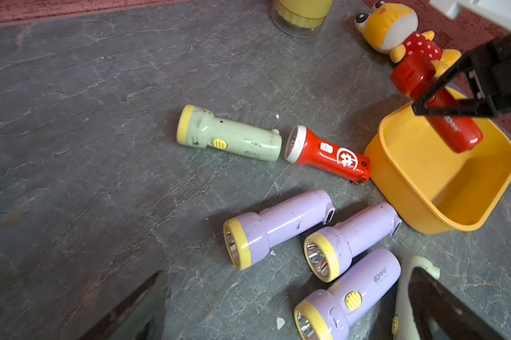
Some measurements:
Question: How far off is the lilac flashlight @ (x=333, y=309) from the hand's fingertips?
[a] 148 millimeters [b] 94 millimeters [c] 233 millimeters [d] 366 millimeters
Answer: [a] 148 millimeters

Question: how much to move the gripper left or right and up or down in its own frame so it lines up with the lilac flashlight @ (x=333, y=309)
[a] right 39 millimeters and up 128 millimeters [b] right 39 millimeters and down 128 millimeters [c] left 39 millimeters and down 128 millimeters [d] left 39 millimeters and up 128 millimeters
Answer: [b] right 39 millimeters and down 128 millimeters

